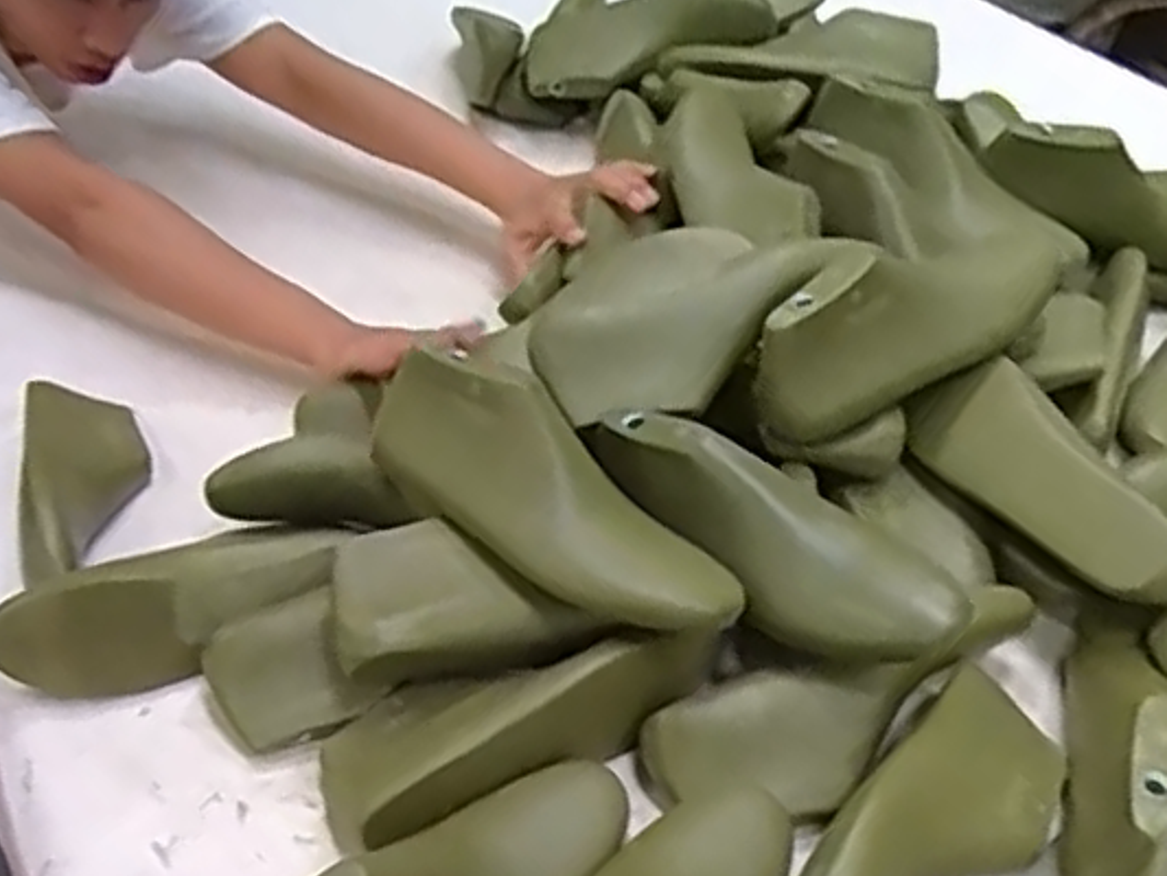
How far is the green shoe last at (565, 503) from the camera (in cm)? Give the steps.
Endpoints: (412, 352), (690, 628)
Actual span ≈ 23.1 cm
Span in the image = sqrt((690 - 412)^2 + (628 - 352)^2) = 392 px
Focal length ≈ 1250 px
Distance from the camera = focal length * actual span / span in the image = 1250 * 23.1 / 392 = 73.7 cm
